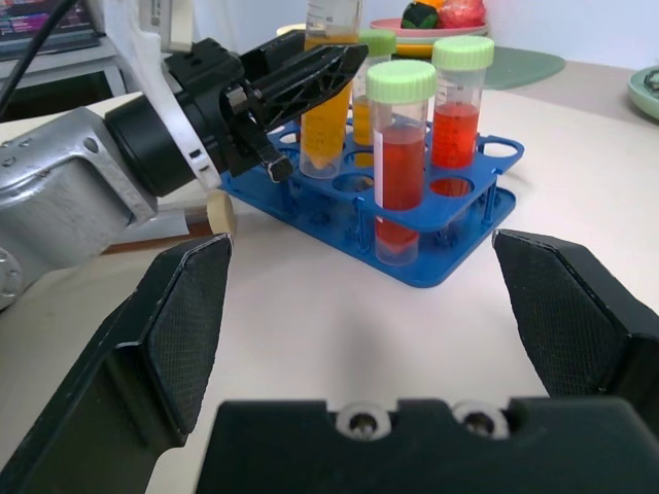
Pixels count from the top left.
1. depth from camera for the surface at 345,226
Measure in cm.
28.2 cm
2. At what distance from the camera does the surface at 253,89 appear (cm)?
19.6 cm
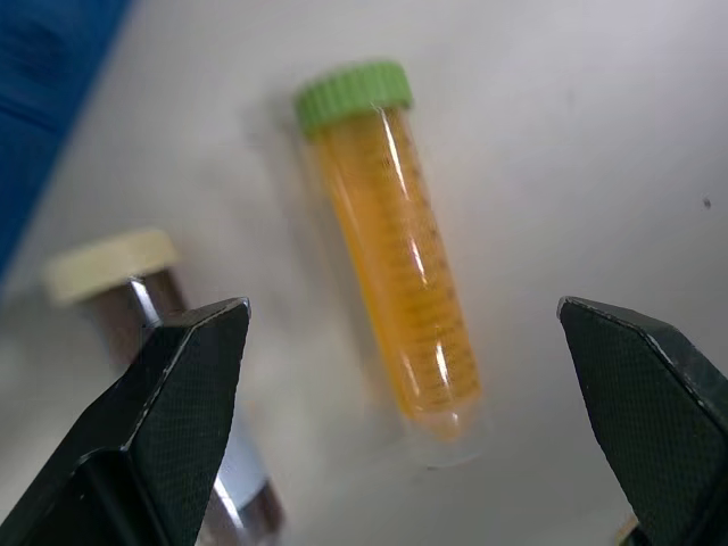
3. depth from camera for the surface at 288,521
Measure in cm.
16.2 cm
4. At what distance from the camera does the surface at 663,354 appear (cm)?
6.8 cm
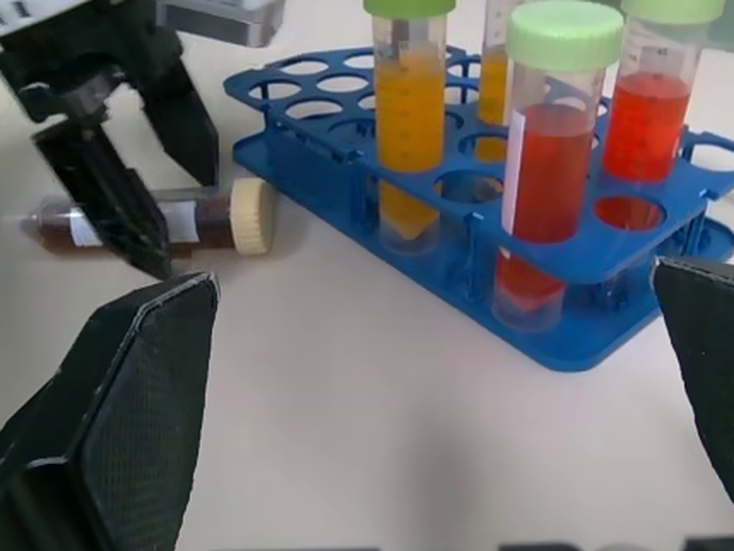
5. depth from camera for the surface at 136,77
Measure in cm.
25.2 cm
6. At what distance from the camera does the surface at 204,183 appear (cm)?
33.6 cm
